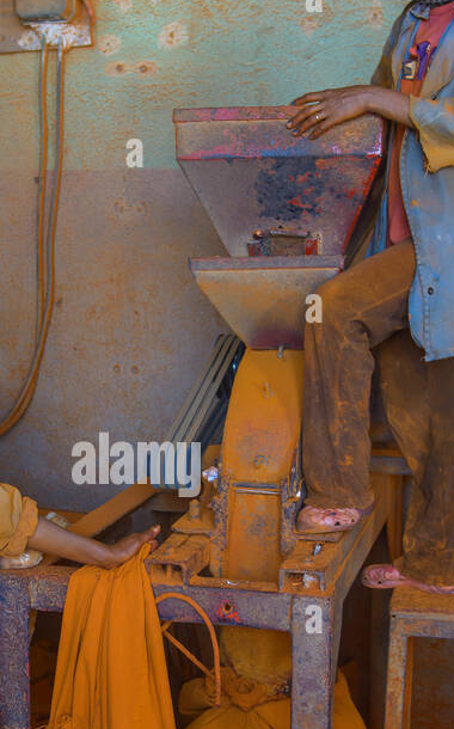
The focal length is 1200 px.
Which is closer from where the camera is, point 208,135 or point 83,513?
point 208,135

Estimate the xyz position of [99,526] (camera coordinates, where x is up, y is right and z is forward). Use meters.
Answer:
(-0.46, -0.36, 3.37)

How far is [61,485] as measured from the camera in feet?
14.5

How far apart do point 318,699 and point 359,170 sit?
4.30 ft

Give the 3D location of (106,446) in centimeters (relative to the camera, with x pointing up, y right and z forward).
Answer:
(-30, -44, 438)

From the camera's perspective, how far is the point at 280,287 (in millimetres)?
3121

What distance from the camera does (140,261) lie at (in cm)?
428

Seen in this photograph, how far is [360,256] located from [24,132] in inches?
55.8

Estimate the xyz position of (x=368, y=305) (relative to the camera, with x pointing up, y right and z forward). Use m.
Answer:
(0.14, 0.35, 3.09)

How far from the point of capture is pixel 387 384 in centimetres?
346

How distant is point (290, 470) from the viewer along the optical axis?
2.96 metres

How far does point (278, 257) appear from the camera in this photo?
3.07 m

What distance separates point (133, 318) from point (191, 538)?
1.51 meters

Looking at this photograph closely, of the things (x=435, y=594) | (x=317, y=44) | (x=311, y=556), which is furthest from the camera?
(x=317, y=44)

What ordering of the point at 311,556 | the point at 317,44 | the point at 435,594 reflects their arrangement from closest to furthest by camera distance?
1. the point at 311,556
2. the point at 435,594
3. the point at 317,44

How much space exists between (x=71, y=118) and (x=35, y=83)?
0.18 metres

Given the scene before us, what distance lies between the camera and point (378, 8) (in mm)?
4002

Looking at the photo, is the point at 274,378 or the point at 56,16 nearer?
the point at 274,378

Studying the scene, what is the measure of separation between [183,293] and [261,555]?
5.05 ft

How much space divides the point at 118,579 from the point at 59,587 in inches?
6.3

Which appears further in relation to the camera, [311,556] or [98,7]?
[98,7]

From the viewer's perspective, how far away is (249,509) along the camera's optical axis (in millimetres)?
2940

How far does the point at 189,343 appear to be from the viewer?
426cm
